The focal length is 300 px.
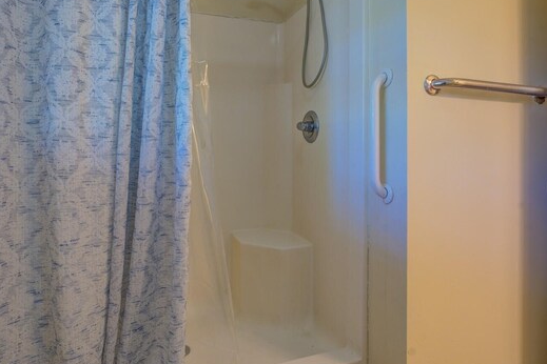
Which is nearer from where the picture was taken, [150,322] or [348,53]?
[150,322]

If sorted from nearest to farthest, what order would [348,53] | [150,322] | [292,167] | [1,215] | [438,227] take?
1. [1,215]
2. [150,322]
3. [438,227]
4. [348,53]
5. [292,167]

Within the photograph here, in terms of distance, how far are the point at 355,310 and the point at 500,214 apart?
617 millimetres

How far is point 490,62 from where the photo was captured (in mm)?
1118

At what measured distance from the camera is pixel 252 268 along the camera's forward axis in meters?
1.47

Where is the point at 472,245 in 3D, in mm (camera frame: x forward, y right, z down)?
(1075, 671, 219)

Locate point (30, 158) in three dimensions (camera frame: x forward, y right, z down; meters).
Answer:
(0.73, -0.63, -0.06)

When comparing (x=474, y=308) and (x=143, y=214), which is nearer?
(x=143, y=214)

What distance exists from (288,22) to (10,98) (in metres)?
1.45

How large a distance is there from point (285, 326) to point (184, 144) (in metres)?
1.04

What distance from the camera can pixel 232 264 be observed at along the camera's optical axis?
61.5 inches

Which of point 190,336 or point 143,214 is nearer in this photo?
point 143,214

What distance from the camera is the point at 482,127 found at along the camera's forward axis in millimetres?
1100

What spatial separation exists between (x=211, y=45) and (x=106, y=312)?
4.42ft

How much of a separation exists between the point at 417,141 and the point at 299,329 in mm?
983

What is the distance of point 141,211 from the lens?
809 millimetres

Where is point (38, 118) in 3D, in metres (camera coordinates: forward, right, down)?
(0.74, -0.62, -0.17)

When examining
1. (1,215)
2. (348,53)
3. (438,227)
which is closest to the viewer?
(1,215)

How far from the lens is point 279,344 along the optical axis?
1326mm

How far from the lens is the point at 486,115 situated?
1108mm

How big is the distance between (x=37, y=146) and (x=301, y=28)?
4.44 ft

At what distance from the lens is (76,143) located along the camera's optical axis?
0.74 meters

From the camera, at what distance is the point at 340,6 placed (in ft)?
4.18
